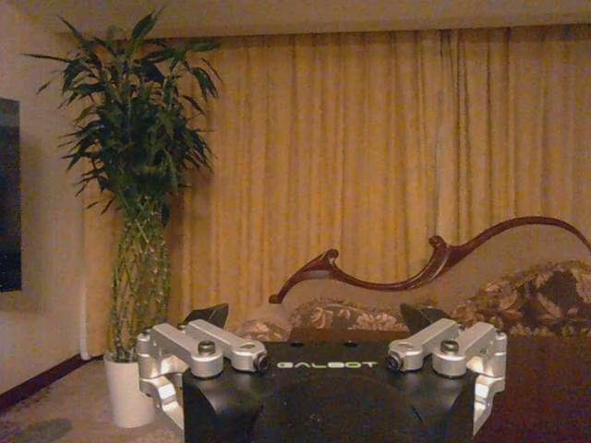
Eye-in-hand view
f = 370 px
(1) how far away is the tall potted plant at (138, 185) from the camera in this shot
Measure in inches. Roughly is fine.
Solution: Looks like 74 inches.
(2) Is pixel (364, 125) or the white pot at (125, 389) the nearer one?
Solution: The white pot at (125, 389) is nearer the lens.
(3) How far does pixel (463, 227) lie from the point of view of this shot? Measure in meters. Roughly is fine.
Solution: 2.43 meters or so.
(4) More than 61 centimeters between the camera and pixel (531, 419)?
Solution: no
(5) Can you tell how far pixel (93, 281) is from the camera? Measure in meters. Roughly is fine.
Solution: Close to 2.62 meters.
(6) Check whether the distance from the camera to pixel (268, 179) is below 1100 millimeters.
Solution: no
